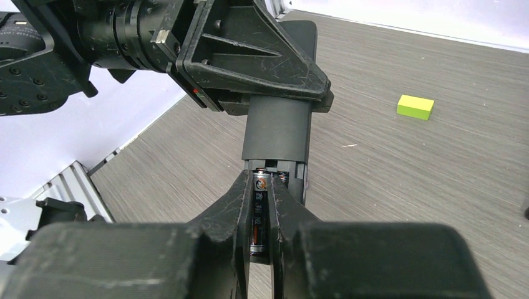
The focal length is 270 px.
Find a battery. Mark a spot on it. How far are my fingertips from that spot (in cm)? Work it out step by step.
Where the fingertips would meet: pixel (260, 181), depth ≈ 14.9 cm
Battery: pixel (261, 174), depth ≈ 13.8 cm
Ahead = object depth - fingertip depth = 13.8 - 14.9 = -1.1 cm
Right of the fingertips ≈ 0.1 cm
Down from the fingertips ≈ -0.4 cm
Distance = √(ahead² + right² + down²) = √((-1.1)² + 0.1² + (-0.4)²) = 1.2 cm
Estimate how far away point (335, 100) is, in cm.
52.8
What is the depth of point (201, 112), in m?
0.63
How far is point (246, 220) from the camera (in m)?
0.09
